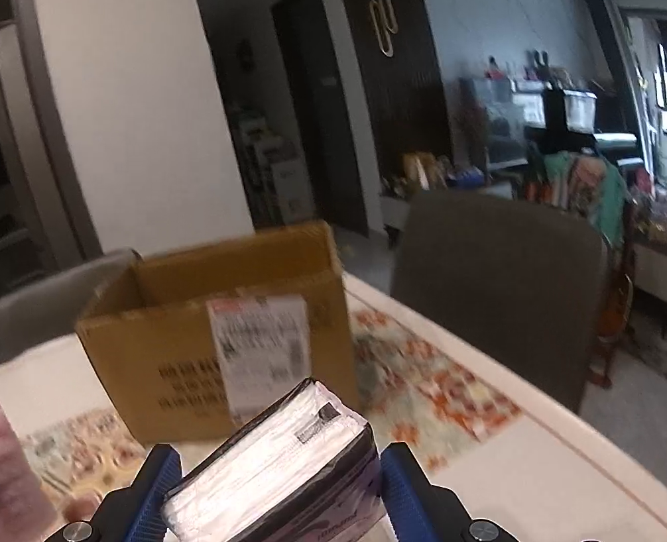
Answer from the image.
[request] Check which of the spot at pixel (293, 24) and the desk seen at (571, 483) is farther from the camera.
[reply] spot at pixel (293, 24)
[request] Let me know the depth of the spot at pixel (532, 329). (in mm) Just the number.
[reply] 431
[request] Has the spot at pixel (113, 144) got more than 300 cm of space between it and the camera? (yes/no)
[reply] No.
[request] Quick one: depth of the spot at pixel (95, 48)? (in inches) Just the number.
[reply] 44.3
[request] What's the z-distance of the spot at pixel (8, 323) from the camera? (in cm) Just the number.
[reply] 61.8
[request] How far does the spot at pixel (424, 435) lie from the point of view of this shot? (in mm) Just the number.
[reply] 329
